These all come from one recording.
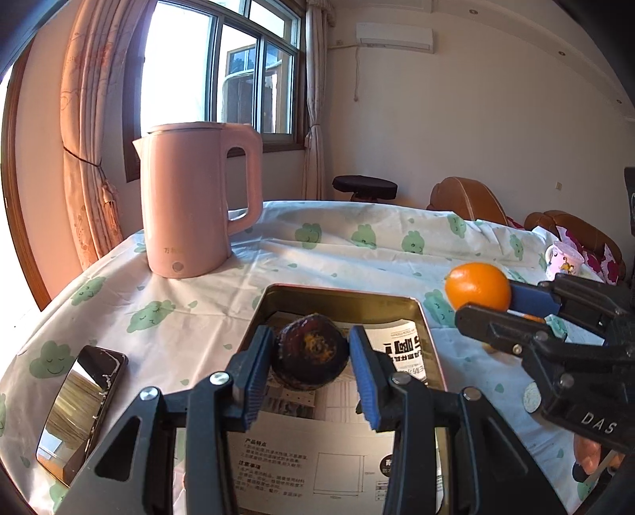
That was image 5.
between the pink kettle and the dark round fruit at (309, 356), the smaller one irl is the dark round fruit.
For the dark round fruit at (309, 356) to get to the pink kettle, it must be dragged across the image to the left.
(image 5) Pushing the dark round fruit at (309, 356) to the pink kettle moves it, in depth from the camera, farther
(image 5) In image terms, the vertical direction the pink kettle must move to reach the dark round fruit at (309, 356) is down.
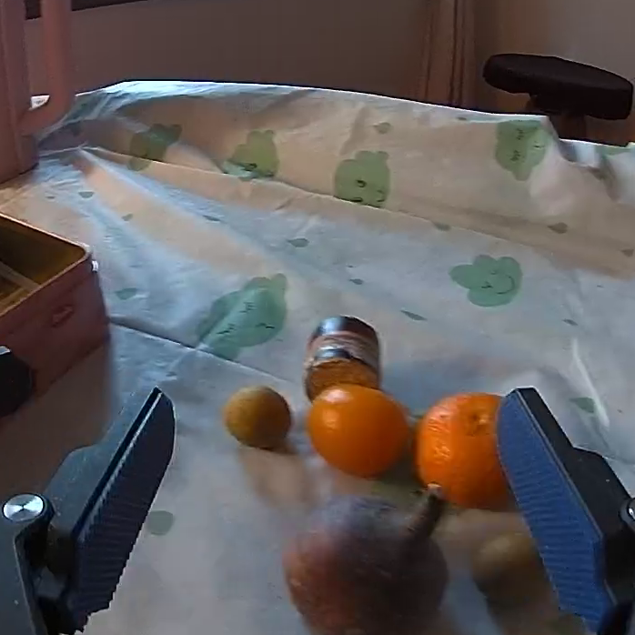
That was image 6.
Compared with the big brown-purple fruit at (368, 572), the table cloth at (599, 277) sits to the right in the photo.
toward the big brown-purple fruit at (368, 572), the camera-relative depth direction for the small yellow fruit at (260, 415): closer
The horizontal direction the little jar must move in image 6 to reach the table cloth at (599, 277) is right.
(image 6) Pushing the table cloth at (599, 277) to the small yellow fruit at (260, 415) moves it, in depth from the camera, closer
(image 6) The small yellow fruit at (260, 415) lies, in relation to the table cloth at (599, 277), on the left side of it in the image.
